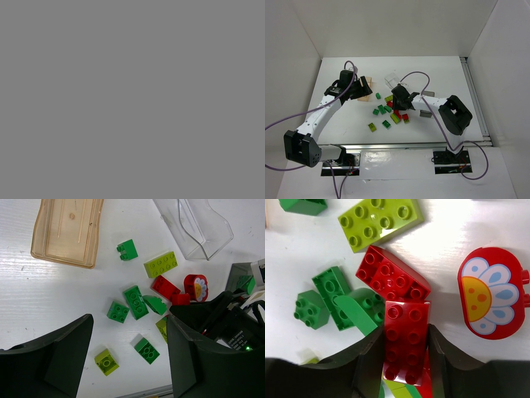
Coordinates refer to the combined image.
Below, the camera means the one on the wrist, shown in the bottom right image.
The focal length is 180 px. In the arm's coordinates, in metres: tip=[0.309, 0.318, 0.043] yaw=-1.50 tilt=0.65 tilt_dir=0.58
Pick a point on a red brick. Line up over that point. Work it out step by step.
Red brick: at (405, 348)
Going straight down, the gripper lands at: (406, 329)
Gap right in the picture: about 0.009 m
Gap up in the picture: about -0.005 m
Picture right, in the arm's axes = (cos(yaw), sin(yaw)) = (cos(-1.50), sin(-1.50)) = (0.071, -0.997)
Picture up, in the arm's axes = (-sin(yaw), cos(yaw)) = (0.997, 0.071)
Move = gap right * picture right + gap up * picture up = 0.009 * (0.071, -0.997) + (-0.005) * (0.997, 0.071) = (-0.004, -0.009) m
New position = tip + move = (0.309, 0.318) + (-0.004, -0.009) = (0.305, 0.309) m
Distance to move = sqrt((-0.004)^2 + (-0.009)^2) = 0.010 m
Lined up to begin with (within 0.02 m)? 0.010 < 0.02, so yes
